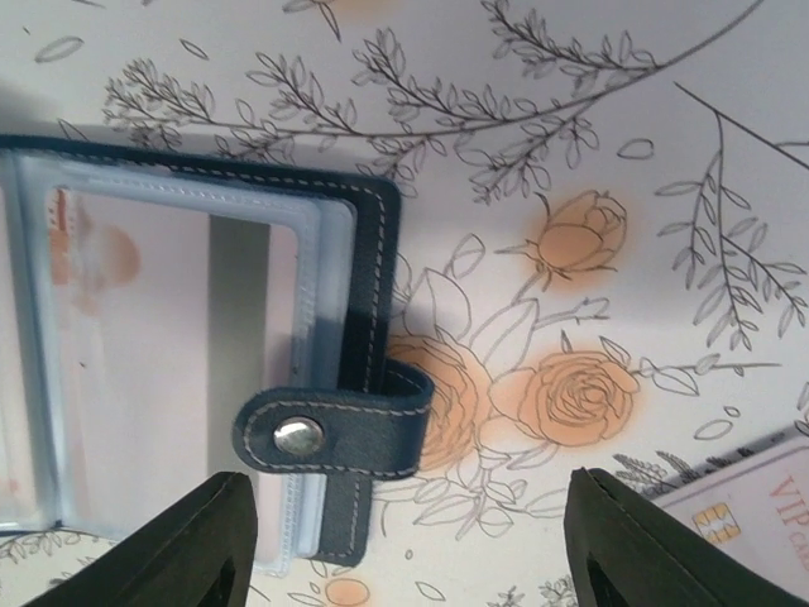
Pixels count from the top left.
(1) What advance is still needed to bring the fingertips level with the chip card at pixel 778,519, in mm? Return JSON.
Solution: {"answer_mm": 29}
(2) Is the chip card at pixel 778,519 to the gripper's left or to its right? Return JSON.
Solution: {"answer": "right"}
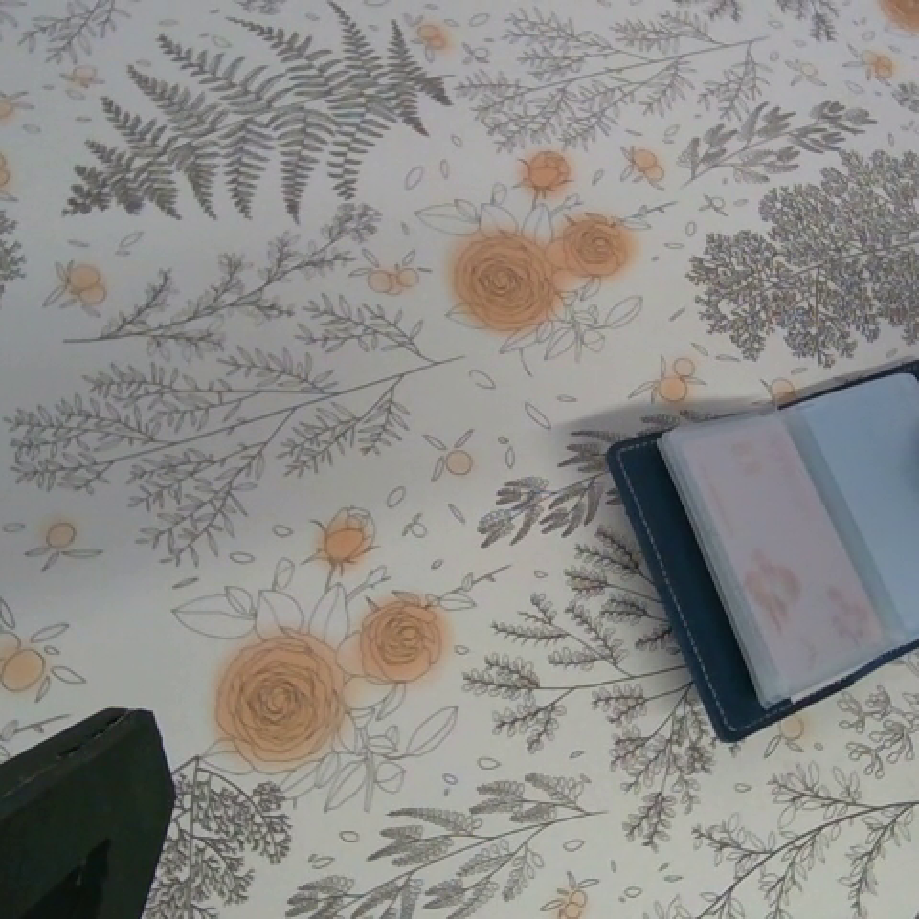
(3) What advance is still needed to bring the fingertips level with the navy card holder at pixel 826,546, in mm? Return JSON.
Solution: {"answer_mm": 183}
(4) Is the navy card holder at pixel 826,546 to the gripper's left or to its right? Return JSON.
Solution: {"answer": "right"}
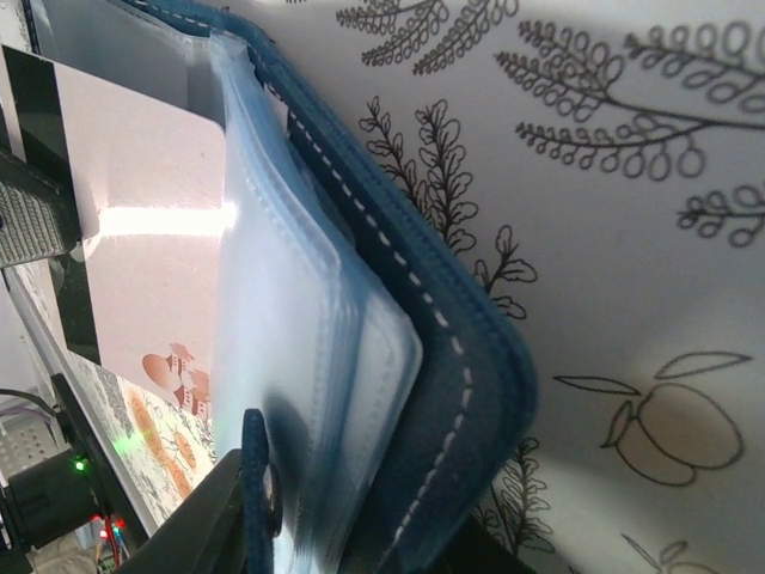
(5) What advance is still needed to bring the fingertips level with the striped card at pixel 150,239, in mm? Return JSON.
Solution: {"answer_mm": 29}
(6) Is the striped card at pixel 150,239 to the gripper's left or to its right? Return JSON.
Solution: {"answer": "left"}
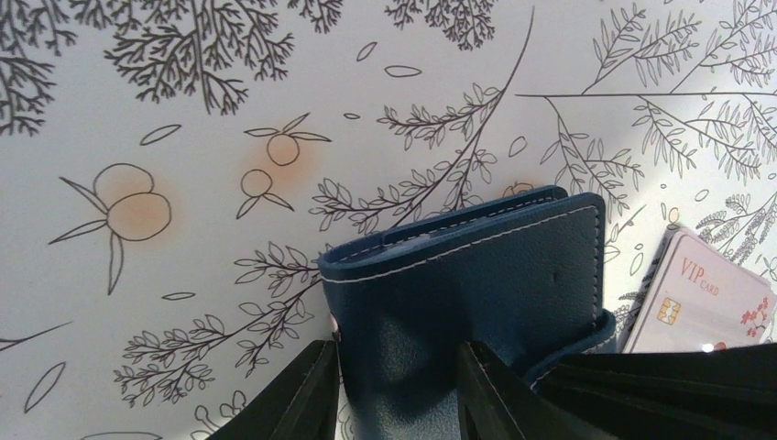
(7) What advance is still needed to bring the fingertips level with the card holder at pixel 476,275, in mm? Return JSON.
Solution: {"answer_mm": 5}
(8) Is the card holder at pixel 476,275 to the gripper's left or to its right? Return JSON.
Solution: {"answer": "right"}
